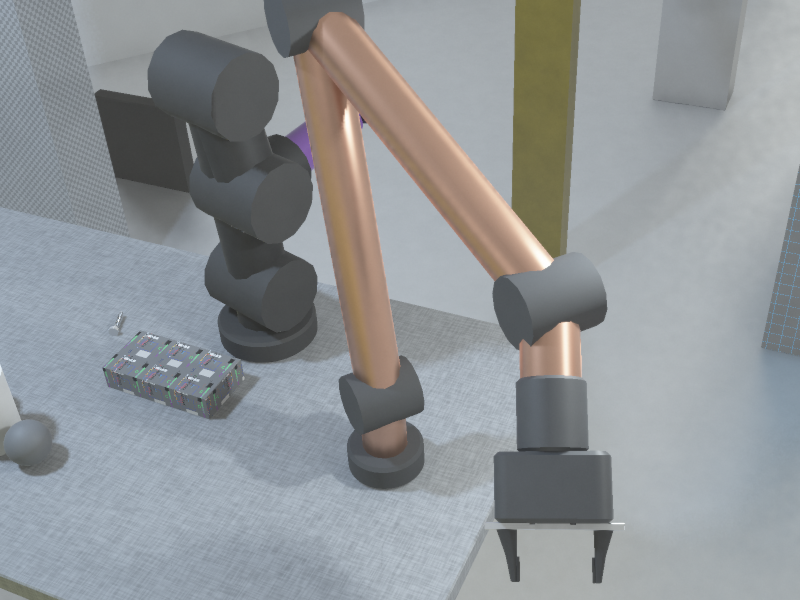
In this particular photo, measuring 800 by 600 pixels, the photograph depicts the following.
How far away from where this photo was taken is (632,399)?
2410mm

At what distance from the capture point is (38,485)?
1.256 meters

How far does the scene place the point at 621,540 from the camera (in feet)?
6.844

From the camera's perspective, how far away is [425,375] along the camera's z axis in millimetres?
1380

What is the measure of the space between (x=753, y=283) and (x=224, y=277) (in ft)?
5.878

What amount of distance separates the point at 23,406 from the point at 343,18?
723mm

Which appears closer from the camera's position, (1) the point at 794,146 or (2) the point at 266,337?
(2) the point at 266,337

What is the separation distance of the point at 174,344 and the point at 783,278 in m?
1.555

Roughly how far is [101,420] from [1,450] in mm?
125

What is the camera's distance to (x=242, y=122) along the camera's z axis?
1198mm

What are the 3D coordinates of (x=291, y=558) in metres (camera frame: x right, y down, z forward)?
(-0.121, 0.287, 1.148)

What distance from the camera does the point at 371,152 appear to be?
11.155ft

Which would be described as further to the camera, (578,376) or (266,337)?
(266,337)

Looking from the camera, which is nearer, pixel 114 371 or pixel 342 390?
pixel 342 390

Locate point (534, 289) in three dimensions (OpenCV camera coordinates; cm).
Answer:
(11.6, -0.9, 89.0)

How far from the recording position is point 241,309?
4.545ft

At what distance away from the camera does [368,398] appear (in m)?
1.149
